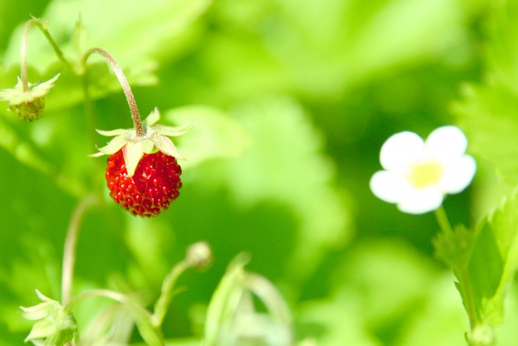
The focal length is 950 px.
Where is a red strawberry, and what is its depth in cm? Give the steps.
Pixel: (143, 166)
Opposite edges: (142, 215), (154, 108)
Size in pixels = sqrt((154 - 142)^2 + (215 - 108)^2) = 108 px
Real size ≈ 1.5 cm
Depth = focal length * real size / size in pixels = 950 * 1.5 / 108 = 13.2 cm
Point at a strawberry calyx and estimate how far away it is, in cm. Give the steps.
Pixel: (142, 142)
Opposite edges: (89, 155), (189, 129)
Size in pixels = sqrt((189 - 89)^2 + (155 - 129)^2) = 103 px
Real size ≈ 1.5 cm
Depth = focal length * real size / size in pixels = 950 * 1.5 / 103 = 13.8 cm
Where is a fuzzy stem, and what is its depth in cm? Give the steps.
Pixel: (73, 246)
Opposite edges: (62, 304), (85, 197)
Size in pixels = sqrt((85 - 62)^2 + (304 - 197)^2) = 109 px
Real size ≈ 1.7 cm
Depth = focal length * real size / size in pixels = 950 * 1.7 / 109 = 14.8 cm
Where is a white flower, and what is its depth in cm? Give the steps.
Pixel: (423, 169)
Opposite edges: (371, 190), (464, 151)
Size in pixels = sqrt((464 - 371)^2 + (190 - 151)^2) = 101 px
Real size ≈ 1.6 cm
Depth = focal length * real size / size in pixels = 950 * 1.6 / 101 = 15.0 cm
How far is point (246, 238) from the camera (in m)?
0.19
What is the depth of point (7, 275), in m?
0.16
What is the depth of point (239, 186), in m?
0.20
